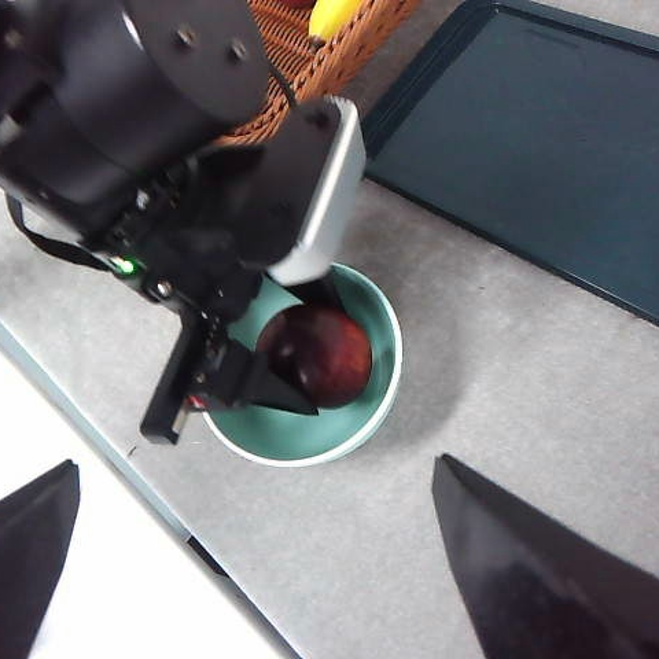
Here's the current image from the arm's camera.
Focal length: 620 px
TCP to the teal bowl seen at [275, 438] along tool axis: 20.6 cm
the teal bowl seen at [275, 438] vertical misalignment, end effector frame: Down 11.7 cm
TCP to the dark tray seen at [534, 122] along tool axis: 31.5 cm
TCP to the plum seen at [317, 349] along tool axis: 18.9 cm
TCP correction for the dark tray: Right 17.8 cm, up 5.0 cm
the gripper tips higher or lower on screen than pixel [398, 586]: Higher
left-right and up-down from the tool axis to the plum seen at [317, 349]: Right 3.1 cm, down 5.4 cm
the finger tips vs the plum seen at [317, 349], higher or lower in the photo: Lower
